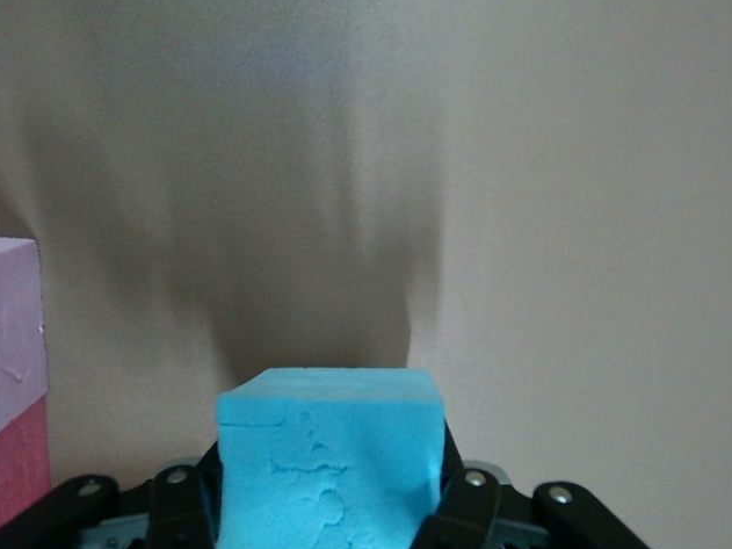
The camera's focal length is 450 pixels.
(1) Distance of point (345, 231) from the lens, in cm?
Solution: ~17.5 cm
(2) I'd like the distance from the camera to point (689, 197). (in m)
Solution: ~0.189 m
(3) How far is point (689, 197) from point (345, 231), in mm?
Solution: ~148 mm
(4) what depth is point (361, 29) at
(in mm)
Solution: ~159 mm
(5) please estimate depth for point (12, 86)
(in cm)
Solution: ~15.0 cm
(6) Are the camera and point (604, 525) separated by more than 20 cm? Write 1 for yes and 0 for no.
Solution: 0
